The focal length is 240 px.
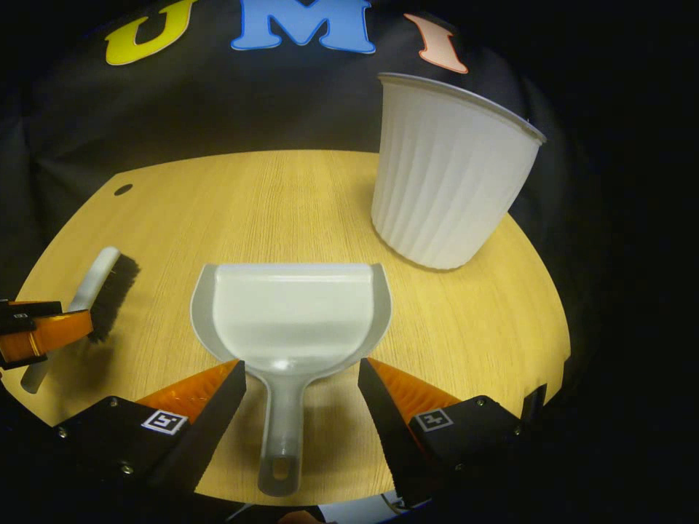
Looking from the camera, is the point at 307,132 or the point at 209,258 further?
the point at 307,132

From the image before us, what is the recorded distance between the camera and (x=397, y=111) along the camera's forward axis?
0.583 feet

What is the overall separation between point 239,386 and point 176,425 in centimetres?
7.6

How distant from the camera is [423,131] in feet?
0.562

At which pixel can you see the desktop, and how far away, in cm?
(280,196), 35.4 cm

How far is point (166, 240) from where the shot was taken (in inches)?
10.25

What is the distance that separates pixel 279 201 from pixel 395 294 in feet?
0.777

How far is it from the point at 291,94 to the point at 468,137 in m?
0.408

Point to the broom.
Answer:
(94, 291)

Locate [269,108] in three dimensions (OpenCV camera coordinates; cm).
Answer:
(-15.1, -37.7, 37.5)

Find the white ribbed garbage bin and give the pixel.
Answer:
(444, 171)

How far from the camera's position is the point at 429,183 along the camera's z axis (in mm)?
210

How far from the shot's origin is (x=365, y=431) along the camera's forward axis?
166mm

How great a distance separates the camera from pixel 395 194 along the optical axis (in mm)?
250

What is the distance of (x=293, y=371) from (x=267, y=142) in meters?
0.517

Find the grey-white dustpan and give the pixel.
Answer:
(291, 317)

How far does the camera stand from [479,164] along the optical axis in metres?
0.166

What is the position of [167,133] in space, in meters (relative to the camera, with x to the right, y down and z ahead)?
(-0.404, -0.356, 0.338)

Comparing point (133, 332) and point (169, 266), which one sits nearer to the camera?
point (133, 332)

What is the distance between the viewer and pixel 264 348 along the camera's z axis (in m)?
0.202

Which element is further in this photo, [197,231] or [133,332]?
[197,231]
